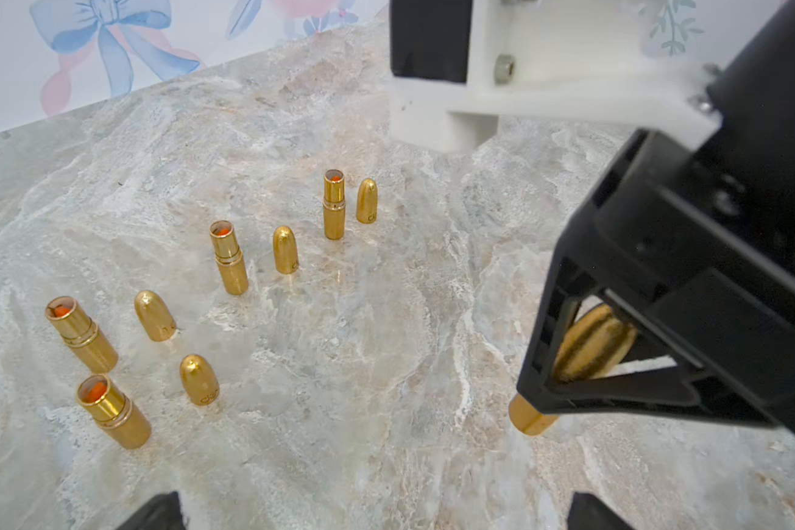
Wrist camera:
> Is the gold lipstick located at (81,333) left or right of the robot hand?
left
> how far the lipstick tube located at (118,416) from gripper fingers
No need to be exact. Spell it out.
one hundred ninety-one millimetres
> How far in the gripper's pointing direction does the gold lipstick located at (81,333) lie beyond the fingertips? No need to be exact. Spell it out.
one hundred forty-seven millimetres
